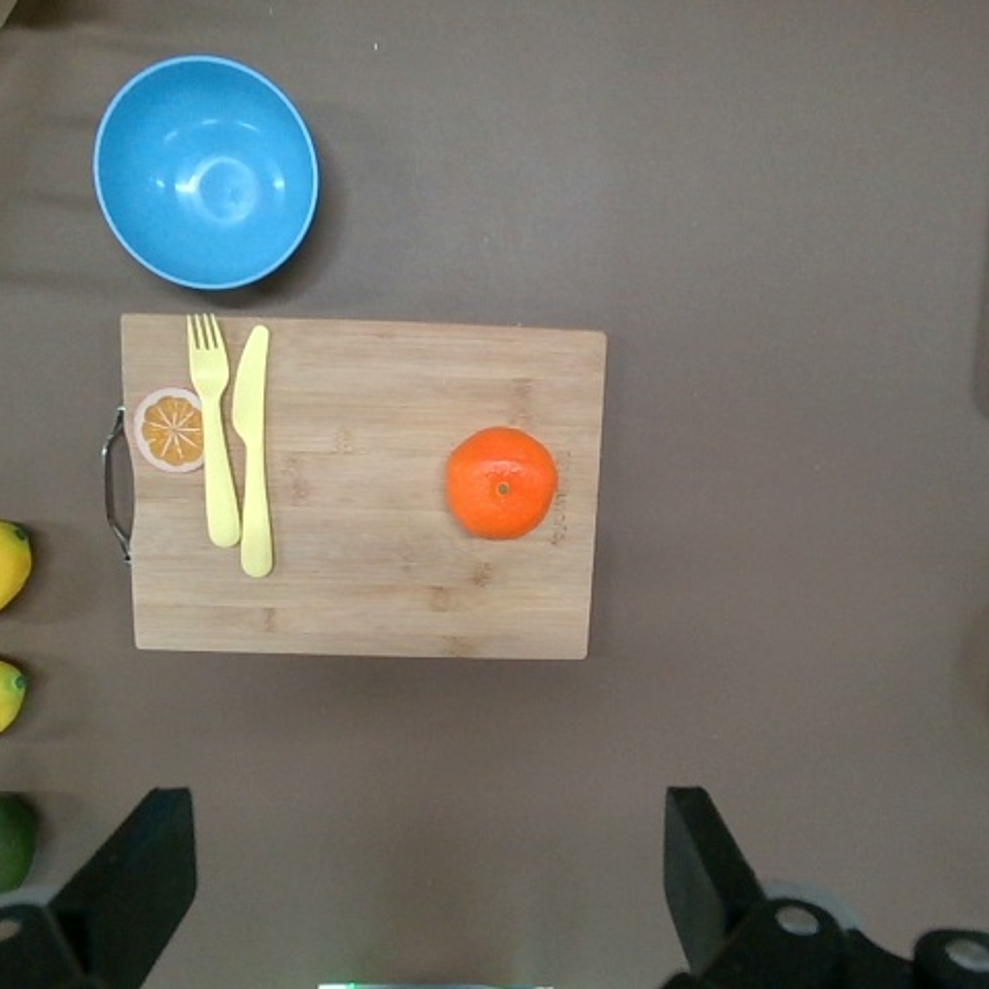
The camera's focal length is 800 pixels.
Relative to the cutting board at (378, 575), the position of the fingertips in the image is lower.
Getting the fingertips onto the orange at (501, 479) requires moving 2.1 centimetres right, 4.8 centimetres up and 34.3 centimetres forward.
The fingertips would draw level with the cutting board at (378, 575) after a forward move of 40.3 centimetres.
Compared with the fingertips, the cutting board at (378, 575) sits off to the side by 6.5 centimetres left.
